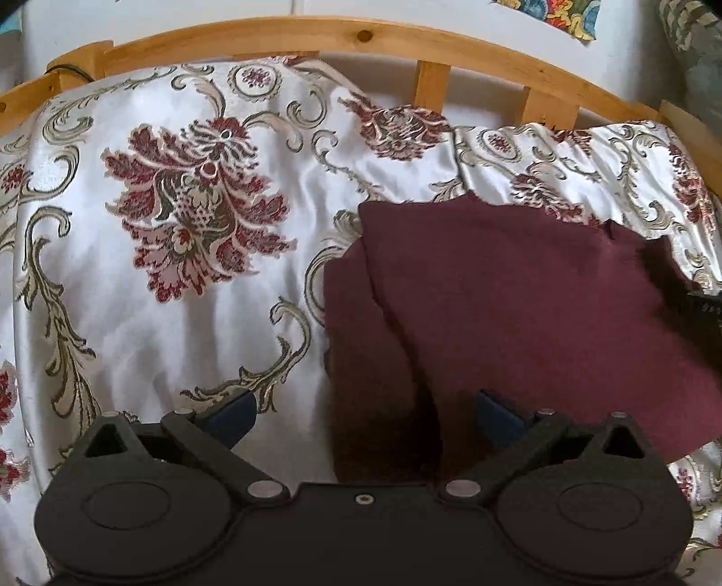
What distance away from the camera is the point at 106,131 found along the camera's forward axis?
17.8cm

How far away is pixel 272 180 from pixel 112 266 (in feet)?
0.520

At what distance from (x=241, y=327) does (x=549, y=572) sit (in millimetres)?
196

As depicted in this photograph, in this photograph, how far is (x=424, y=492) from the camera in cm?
5.9

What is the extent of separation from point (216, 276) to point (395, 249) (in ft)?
0.406

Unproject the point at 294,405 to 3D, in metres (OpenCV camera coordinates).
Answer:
(-0.040, 0.053, 0.181)

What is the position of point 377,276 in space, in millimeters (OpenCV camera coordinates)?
(8, -23, 220)

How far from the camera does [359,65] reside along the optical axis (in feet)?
1.240

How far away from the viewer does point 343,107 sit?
1.147 feet

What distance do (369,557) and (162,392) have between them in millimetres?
153

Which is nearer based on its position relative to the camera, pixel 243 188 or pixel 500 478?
pixel 500 478

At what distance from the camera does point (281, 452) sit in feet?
0.535

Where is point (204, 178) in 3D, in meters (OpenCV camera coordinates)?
(-0.124, -0.102, 0.225)

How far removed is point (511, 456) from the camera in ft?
0.233

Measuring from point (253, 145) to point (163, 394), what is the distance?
8.92 inches

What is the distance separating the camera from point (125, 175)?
178mm

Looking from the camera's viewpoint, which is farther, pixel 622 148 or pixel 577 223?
pixel 622 148

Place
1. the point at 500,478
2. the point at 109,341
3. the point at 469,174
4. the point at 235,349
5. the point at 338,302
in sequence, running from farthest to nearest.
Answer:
the point at 469,174 → the point at 338,302 → the point at 235,349 → the point at 109,341 → the point at 500,478

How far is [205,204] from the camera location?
21.9cm

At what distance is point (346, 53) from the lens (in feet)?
1.177

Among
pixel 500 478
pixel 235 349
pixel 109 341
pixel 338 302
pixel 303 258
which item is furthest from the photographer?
pixel 303 258

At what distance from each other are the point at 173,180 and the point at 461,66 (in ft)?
1.341

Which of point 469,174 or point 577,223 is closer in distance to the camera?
point 577,223
